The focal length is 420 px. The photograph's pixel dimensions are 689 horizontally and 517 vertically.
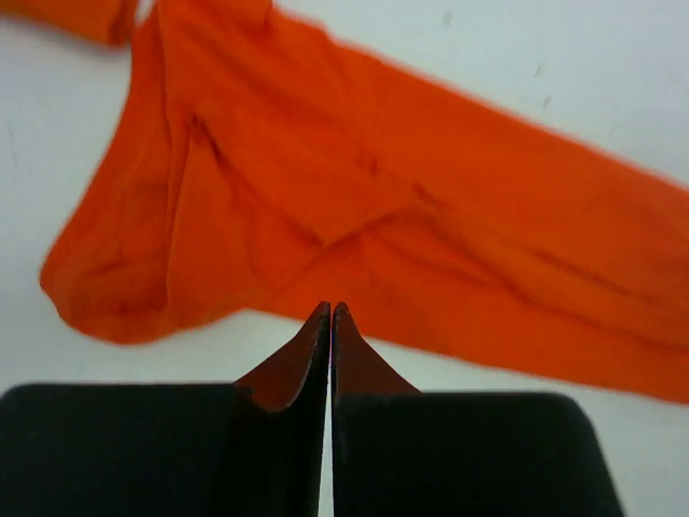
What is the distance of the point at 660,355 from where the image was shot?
14.67 inches

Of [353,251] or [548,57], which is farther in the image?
[548,57]

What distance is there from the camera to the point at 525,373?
0.343 meters

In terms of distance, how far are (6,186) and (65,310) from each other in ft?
0.297

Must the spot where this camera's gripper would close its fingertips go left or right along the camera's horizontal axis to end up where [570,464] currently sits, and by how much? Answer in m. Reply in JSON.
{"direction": "right", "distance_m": 0.024}

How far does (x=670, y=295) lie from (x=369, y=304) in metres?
0.282

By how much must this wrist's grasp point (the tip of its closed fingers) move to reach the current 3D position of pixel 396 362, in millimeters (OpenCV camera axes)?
(43, 54, 179)

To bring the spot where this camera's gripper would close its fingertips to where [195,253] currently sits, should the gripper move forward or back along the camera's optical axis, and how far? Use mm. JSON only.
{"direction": "forward", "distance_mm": 130}

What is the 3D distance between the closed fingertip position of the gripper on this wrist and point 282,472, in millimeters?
91

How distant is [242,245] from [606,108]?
335 millimetres

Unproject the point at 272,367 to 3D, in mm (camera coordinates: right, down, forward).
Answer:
(-17, 23, 90)

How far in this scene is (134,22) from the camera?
281 mm

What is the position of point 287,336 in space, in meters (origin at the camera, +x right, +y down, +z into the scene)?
(-0.047, 0.055, 0.308)

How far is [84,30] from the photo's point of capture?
256mm

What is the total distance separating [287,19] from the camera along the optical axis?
293mm

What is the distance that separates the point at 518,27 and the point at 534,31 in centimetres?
1.6

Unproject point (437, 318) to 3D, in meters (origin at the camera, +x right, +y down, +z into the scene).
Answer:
(0.066, 0.043, 0.323)

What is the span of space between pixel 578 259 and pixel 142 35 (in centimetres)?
37.3

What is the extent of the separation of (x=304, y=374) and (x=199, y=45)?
0.263 meters

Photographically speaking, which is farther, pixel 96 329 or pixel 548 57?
pixel 548 57

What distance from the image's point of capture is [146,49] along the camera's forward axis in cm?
28.1

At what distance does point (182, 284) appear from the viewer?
279mm

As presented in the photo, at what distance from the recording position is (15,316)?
0.270 meters

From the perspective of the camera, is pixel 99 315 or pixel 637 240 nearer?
pixel 99 315

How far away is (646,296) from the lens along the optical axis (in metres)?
0.369
